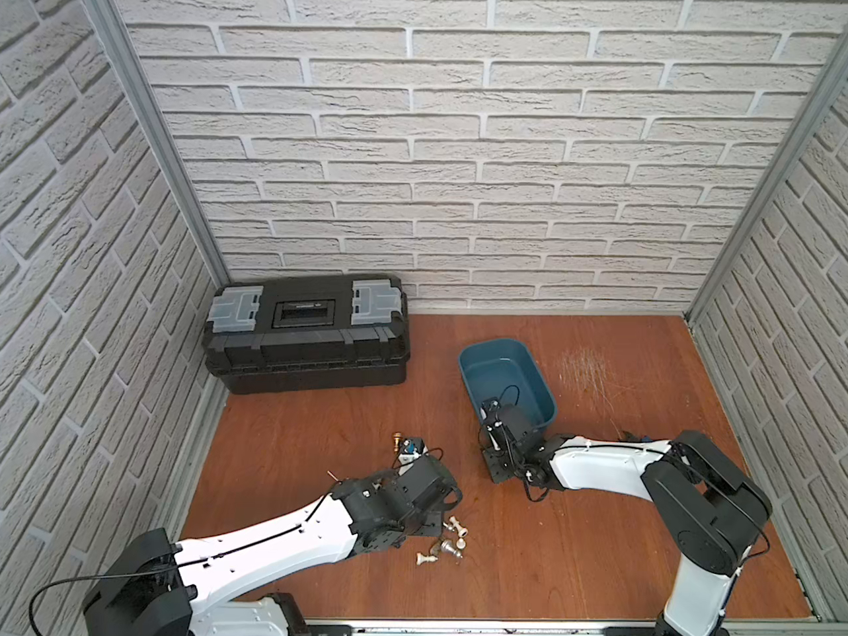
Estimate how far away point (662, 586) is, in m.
0.82
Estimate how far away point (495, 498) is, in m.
0.92
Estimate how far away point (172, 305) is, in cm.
97.5
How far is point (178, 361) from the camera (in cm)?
100.0
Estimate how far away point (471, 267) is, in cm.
116.5
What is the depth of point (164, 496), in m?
0.96
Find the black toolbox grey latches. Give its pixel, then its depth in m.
(325, 332), 0.954 m
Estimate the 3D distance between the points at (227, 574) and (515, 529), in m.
0.56
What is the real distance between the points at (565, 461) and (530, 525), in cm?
28.5
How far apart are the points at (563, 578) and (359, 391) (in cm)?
55.9
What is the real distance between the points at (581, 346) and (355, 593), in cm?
74.0
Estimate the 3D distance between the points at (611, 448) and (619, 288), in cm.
71.0
